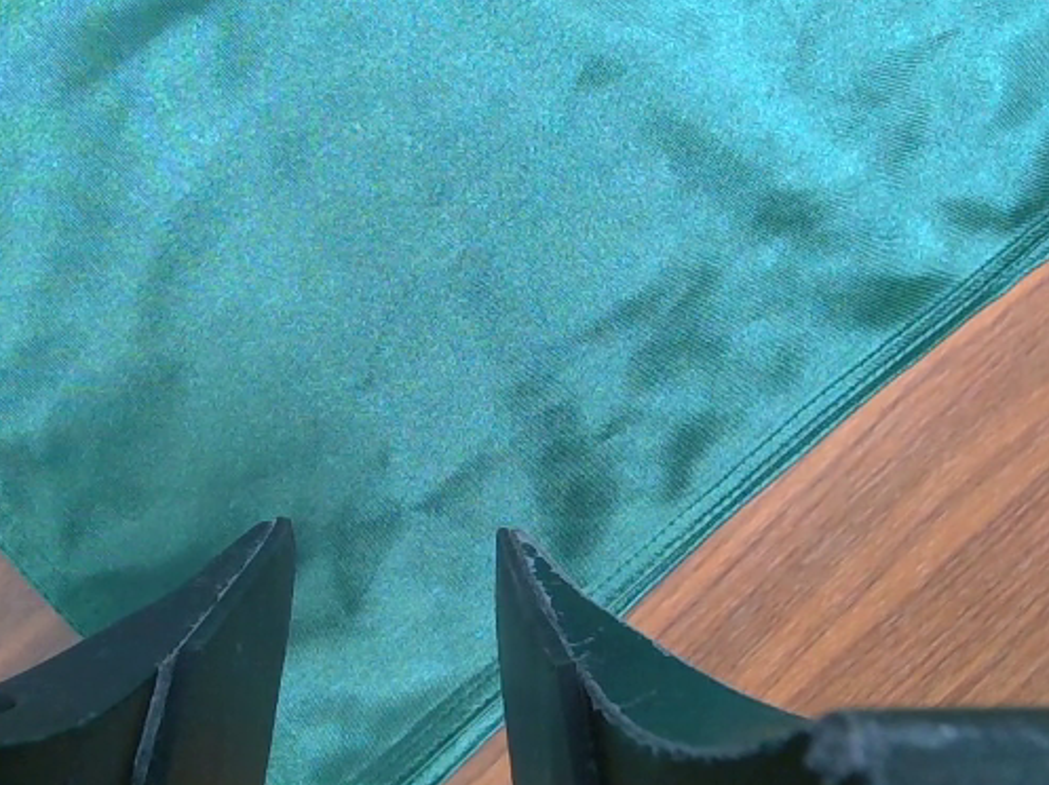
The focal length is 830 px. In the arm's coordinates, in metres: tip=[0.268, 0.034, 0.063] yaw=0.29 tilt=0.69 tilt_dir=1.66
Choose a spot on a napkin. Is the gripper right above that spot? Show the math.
Napkin: pixel (385, 214)
Spot straight below the gripper: (366, 475)
Error right in the picture ≈ 0.005 m
Error up in the picture ≈ 0.061 m
Picture right, in the arm's axes = (cos(yaw), sin(yaw)) = (cos(0.29), sin(0.29)) = (0.958, 0.286)
Picture up, in the arm's axes = (-sin(yaw), cos(yaw)) = (-0.286, 0.958)
Move = error right * picture right + error up * picture up = 0.005 * (0.958, 0.286) + 0.061 * (-0.286, 0.958) = (-0.013, 0.060) m
New position = tip + move = (0.268, 0.034) + (-0.013, 0.060) = (0.255, 0.094) m
Length of the move = sqrt((-0.013)^2 + 0.060^2) = 0.061 m
Lined up (within 0.02 m)? 0.061 >= 0.02, so no
